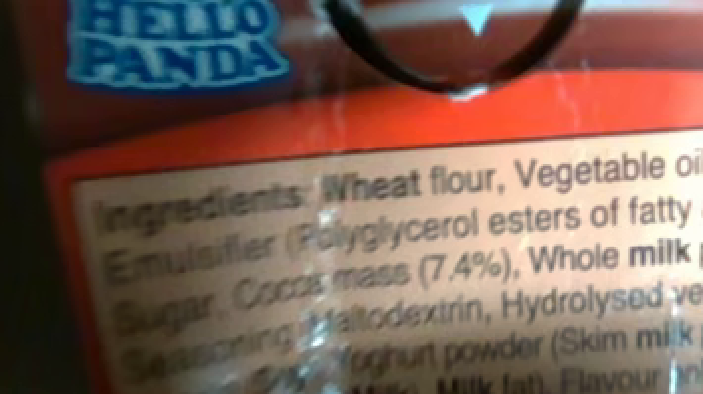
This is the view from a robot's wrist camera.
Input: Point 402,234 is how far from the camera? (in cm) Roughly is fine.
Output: 5 cm.
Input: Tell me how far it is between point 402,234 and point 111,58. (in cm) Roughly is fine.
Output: 2 cm.
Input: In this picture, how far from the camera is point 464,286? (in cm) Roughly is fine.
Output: 5 cm.
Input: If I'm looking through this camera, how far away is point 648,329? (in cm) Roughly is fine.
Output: 5 cm.
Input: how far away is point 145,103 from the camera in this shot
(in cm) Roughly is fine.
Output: 4 cm.
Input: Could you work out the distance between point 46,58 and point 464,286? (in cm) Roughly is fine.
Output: 3 cm.
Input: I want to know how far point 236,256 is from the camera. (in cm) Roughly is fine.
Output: 4 cm.
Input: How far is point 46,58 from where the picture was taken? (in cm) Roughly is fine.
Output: 4 cm.
